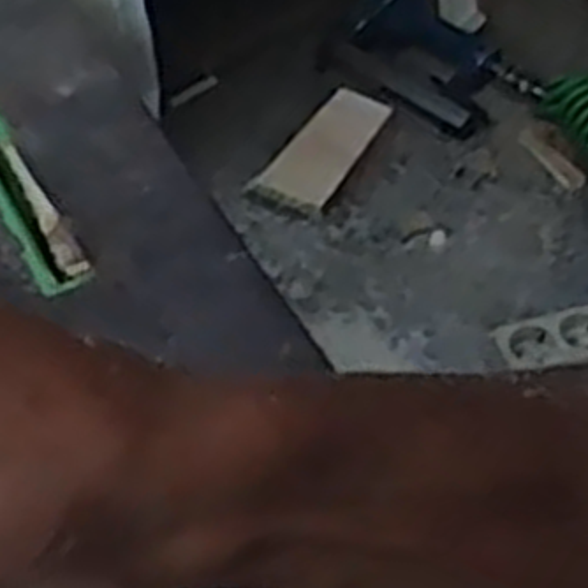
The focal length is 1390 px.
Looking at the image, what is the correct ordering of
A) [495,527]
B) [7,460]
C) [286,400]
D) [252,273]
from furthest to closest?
[252,273] > [495,527] > [286,400] > [7,460]

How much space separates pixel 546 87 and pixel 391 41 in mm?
160

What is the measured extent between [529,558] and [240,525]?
0.267 ft

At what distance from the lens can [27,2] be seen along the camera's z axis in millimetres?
1109

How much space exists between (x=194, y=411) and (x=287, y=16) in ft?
3.550

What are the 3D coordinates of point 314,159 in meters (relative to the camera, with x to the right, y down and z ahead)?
(0.019, -0.122, 1.256)

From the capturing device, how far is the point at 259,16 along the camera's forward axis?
1.315 meters

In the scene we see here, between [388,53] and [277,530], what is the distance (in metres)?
1.047

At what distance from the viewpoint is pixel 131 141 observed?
0.968 meters

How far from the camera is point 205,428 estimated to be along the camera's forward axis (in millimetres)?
281

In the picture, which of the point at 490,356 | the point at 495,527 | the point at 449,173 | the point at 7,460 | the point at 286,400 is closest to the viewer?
the point at 7,460

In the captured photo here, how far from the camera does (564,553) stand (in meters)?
0.339

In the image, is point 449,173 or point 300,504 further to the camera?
point 449,173

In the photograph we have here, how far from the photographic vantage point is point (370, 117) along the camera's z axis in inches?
50.49

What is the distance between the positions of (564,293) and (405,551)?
33.21 inches

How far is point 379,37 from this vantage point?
4.321 ft

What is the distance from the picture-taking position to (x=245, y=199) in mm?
1245

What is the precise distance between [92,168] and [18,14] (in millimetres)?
210

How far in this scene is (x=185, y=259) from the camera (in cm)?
90.6

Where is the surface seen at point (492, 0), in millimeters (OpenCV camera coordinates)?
(195, -290, 1350)

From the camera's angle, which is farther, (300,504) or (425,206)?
(425,206)

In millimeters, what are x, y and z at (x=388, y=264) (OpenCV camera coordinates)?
(81, -25, 1189)

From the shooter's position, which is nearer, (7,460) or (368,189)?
(7,460)
